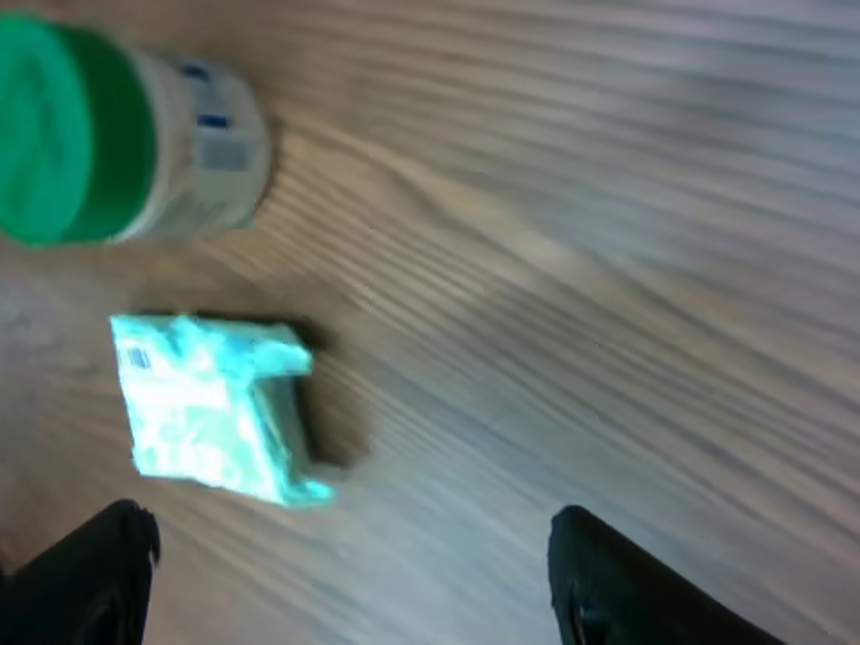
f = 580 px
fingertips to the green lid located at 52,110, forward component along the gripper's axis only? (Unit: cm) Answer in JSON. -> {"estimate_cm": 9.8}
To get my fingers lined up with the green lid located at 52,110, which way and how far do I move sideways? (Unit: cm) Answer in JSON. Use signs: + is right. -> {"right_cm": -8.7}
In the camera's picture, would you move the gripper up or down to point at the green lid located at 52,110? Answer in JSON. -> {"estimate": "up"}
